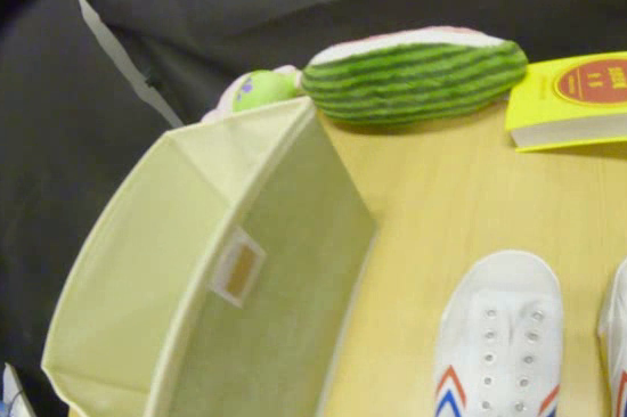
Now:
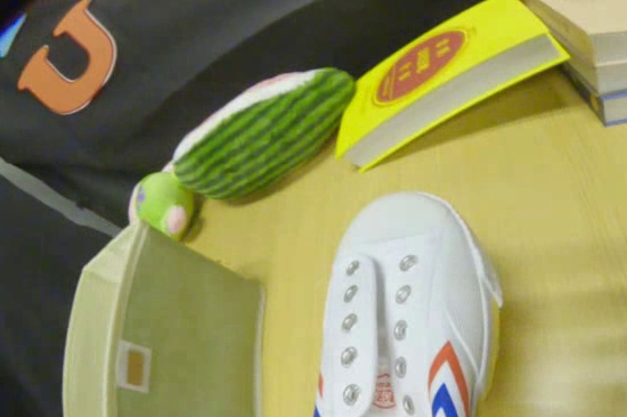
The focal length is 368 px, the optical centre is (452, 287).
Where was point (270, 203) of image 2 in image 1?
[399, 143]
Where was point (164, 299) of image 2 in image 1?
[302, 200]
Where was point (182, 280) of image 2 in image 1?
[324, 185]
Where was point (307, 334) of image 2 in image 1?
[431, 292]
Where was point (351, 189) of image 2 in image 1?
[511, 165]
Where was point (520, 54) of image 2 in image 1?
out of view
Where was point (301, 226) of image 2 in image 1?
[445, 180]
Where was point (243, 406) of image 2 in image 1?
[324, 349]
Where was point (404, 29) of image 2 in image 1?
[579, 35]
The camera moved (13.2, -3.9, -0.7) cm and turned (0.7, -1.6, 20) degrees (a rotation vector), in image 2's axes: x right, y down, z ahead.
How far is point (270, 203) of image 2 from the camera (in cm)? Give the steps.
Same point in image 1: (399, 143)
Lens distortion: too large to triangulate
Estimated depth ≈ 43.0 cm
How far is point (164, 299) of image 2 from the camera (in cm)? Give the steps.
Same point in image 1: (302, 200)
Lens distortion: too large to triangulate
Estimated depth ≈ 24.0 cm
